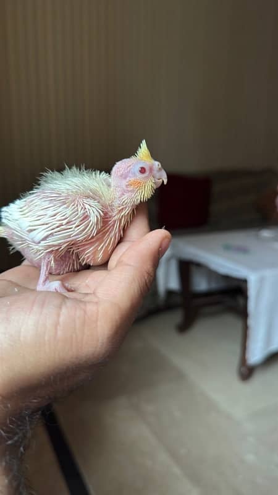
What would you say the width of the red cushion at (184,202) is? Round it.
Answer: roughly 0.4 m
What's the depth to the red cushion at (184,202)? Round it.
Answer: roughly 4.5 m
